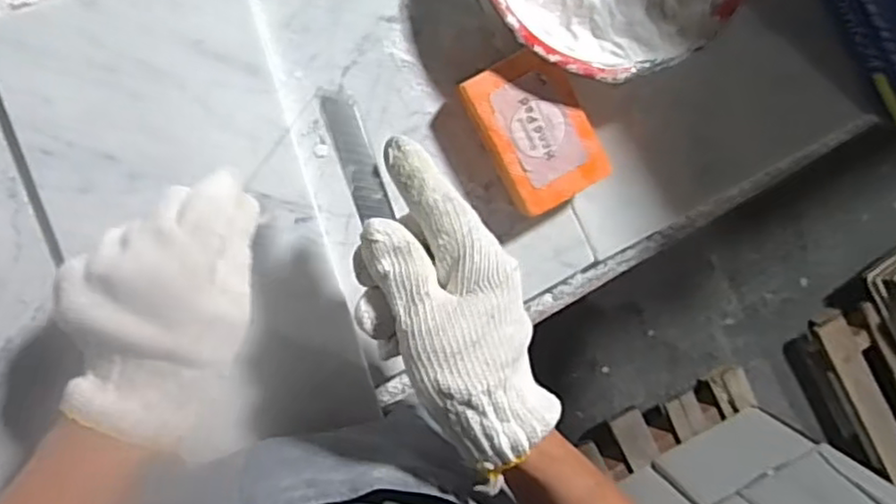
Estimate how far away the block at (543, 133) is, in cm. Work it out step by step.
Endpoints: (496, 62), (570, 200)
True size ≈ 9.8 cm
Apparent size = √((570 - 496)² + (200 - 62)²) = 157 px
Focal length ≈ 670 px
Distance from the camera = focal length · true size / apparent size = 670 · 9.8 / 157 = 41.8 cm
